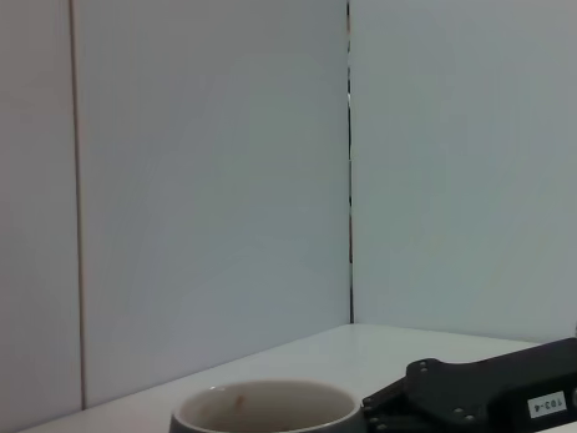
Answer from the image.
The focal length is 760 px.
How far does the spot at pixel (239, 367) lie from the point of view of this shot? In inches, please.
29.1 inches, roughly.
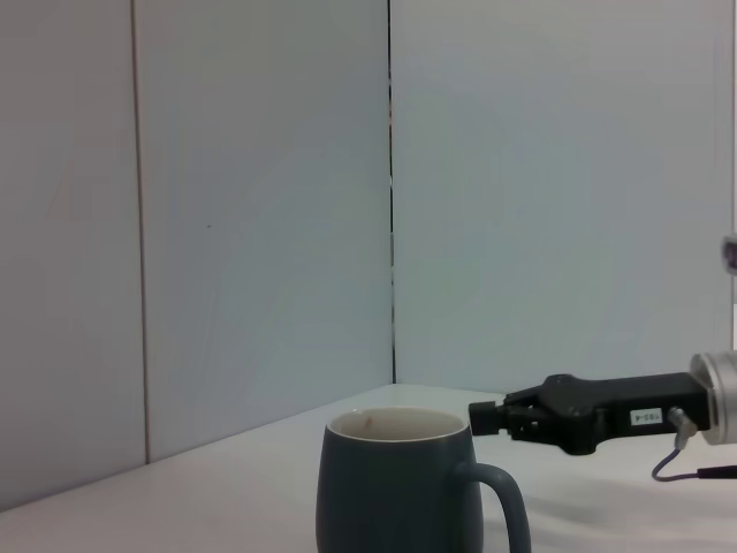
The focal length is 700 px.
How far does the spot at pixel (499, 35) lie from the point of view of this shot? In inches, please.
32.8 inches, roughly.
